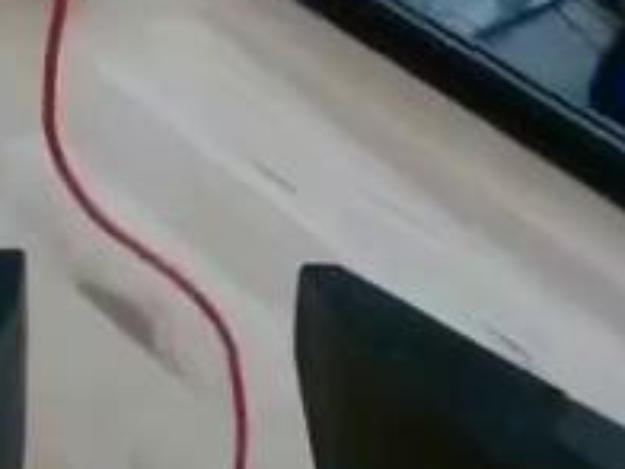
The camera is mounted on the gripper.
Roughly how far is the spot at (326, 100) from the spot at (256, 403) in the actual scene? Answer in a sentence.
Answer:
The distance is about 17.2 cm.
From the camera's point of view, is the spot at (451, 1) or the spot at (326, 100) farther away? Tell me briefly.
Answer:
Looks like the spot at (451, 1).
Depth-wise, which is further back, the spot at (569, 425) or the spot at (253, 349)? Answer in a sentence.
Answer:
It's the spot at (253, 349).
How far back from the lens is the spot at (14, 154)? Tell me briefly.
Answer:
Depth: 30.5 cm.
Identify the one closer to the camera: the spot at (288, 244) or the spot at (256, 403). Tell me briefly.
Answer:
Should be the spot at (256, 403).
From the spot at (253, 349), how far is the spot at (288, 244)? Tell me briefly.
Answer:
Around 5.2 cm.
